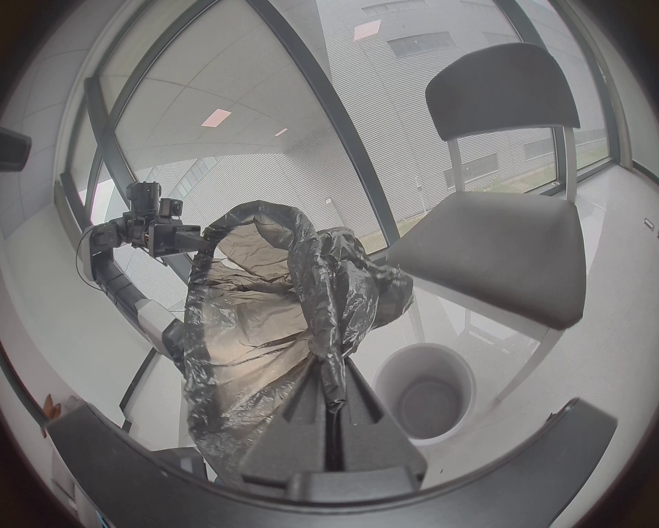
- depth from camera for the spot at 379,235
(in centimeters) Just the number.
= 104.2
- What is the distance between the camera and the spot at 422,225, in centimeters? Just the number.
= 39.7
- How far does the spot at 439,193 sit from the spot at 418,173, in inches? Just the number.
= 6.8
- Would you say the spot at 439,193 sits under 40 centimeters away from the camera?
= No
